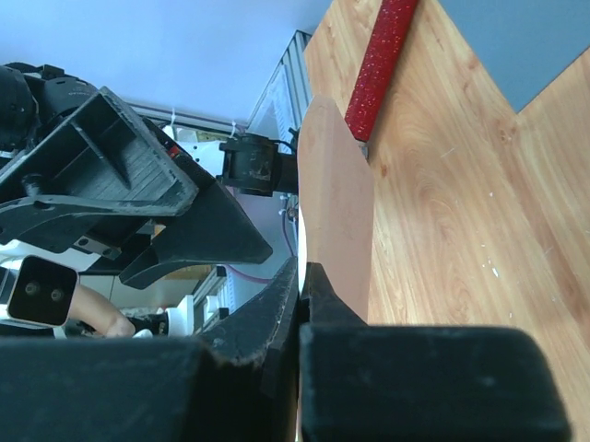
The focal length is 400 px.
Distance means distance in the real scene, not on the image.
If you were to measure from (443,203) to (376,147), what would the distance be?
14.3cm

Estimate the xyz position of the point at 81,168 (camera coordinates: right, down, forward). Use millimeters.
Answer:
(-110, -28, 211)

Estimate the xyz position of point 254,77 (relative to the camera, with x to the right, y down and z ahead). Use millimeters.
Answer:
(-85, -310, 859)

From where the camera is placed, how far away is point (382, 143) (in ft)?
1.64

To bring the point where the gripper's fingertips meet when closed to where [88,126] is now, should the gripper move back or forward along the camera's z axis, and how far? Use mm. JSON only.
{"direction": "forward", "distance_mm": 57}

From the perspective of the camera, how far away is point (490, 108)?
14.01 inches

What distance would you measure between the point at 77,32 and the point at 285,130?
40.5 centimetres

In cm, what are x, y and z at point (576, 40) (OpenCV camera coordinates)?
(21.8, -14.0, 28.9)

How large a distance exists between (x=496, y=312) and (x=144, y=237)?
0.30 m

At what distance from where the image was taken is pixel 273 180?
58.8 cm

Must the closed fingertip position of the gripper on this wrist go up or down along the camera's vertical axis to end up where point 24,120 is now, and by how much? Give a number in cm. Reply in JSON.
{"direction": "up", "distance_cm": 8.3}

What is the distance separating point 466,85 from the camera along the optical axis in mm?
385

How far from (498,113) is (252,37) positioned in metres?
0.56

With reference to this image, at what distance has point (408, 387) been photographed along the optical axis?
0.099 ft

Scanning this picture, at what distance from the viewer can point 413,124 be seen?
1.475 ft

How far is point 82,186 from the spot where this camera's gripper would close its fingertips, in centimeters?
13.0

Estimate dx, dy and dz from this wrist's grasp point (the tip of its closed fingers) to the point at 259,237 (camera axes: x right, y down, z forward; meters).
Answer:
(-0.026, -0.007, 0.107)

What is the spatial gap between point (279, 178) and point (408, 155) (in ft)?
0.72

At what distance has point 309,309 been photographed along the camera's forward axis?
95 millimetres

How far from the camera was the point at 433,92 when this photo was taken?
42.5cm

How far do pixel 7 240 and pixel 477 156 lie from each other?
365 millimetres

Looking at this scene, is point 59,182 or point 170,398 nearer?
point 170,398

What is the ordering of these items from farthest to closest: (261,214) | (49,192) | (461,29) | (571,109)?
(261,214), (461,29), (571,109), (49,192)

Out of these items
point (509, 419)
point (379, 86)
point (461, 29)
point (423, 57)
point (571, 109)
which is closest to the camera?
point (509, 419)

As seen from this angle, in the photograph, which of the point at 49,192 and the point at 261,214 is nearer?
the point at 49,192

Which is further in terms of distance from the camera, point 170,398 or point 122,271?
point 122,271

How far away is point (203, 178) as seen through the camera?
0.28m
